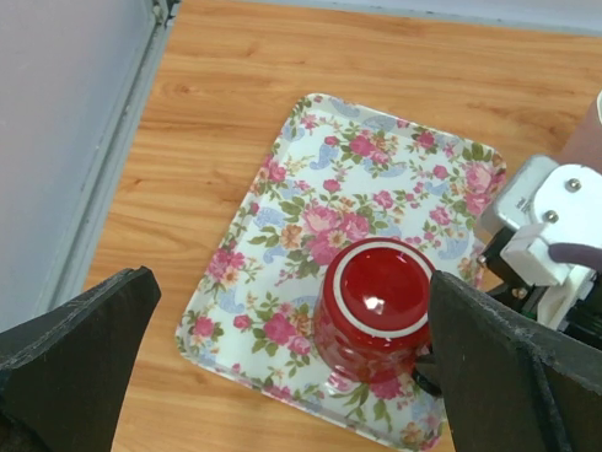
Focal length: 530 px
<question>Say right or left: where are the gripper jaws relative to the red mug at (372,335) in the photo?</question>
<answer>left</answer>
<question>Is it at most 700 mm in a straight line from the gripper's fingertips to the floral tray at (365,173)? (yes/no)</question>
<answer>yes</answer>
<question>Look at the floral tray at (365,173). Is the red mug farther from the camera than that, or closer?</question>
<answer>closer</answer>
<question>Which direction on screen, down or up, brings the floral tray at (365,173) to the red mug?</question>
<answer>down</answer>
